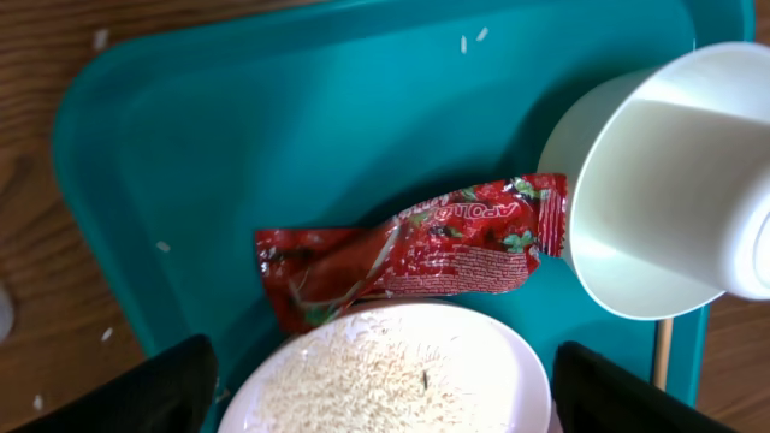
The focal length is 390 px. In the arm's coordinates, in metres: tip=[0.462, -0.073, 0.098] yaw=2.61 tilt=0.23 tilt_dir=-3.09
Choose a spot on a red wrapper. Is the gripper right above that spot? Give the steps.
Red wrapper: pixel (461, 245)
Going straight down, the gripper lands at: (345, 227)
Offset right in the image ≈ 0.049 m
Offset up in the image ≈ -0.005 m
Image right, in the arm's axes = (cos(yaw), sin(yaw)) = (cos(2.61), sin(2.61)) = (-0.862, 0.507)
Image up, in the arm's axes = (-sin(yaw), cos(yaw)) = (-0.507, -0.862)
Move = offset right × image right + offset up × image up = 0.049 × (-0.862, 0.507) + (-0.005) × (-0.507, -0.862) = (-0.040, 0.029) m
New position = tip + move = (0.462, -0.073) + (-0.040, 0.029) = (0.422, -0.044) m
Length of the move = √((-0.040)² + 0.029²) = 0.049 m
Lined up (within 0.02 m)? 0.049 ≥ 0.02, so no
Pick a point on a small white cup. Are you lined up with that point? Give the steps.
Small white cup: pixel (658, 144)
Going straight down, the gripper lands at: (345, 227)
Offset right in the image ≈ 0.113 m
Offset up in the image ≈ 0.042 m
Image right, in the arm's axes = (cos(yaw), sin(yaw)) = (cos(2.61), sin(2.61)) = (-0.862, 0.507)
Image up, in the arm's axes = (-sin(yaw), cos(yaw)) = (-0.507, -0.862)
Move = offset right × image right + offset up × image up = 0.113 × (-0.862, 0.507) + 0.042 × (-0.507, -0.862) = (-0.119, 0.021) m
New position = tip + move = (0.462, -0.073) + (-0.119, 0.021) = (0.343, -0.052) m
Length of the move = √((-0.119)² + 0.021²) = 0.121 m
Lined up (within 0.02 m)? 0.121 ≥ 0.02, so no
